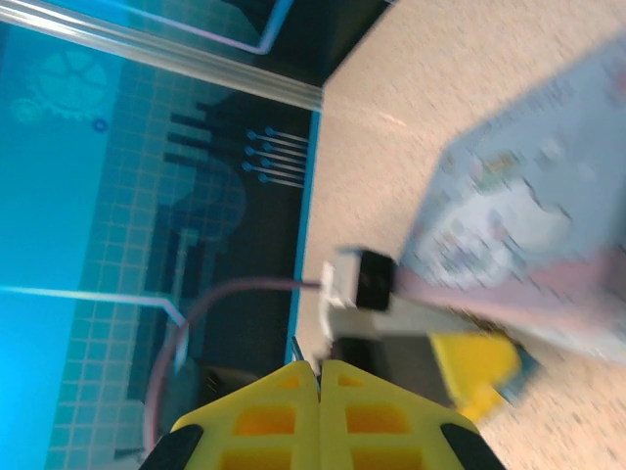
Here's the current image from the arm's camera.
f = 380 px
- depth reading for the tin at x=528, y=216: 0.167 m.
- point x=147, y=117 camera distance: 0.771 m.
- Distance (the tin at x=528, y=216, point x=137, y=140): 0.767 m.
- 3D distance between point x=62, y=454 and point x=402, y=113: 0.798 m.
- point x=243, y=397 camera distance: 0.073 m.
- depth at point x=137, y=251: 0.743 m.
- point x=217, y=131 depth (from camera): 0.823 m.
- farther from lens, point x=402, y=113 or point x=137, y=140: Point x=137, y=140.
